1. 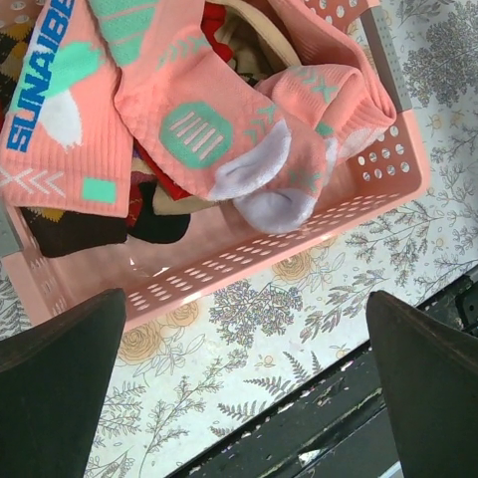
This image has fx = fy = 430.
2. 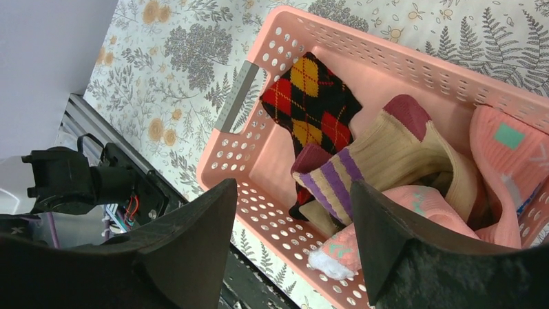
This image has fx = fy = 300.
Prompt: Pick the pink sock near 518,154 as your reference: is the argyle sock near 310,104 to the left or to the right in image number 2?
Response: left

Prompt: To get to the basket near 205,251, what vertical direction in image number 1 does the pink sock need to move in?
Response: down

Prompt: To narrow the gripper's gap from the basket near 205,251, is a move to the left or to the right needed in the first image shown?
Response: left

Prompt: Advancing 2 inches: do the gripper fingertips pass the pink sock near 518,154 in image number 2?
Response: No.

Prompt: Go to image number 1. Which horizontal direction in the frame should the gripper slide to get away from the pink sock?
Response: right

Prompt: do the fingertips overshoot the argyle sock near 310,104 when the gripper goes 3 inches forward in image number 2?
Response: No.

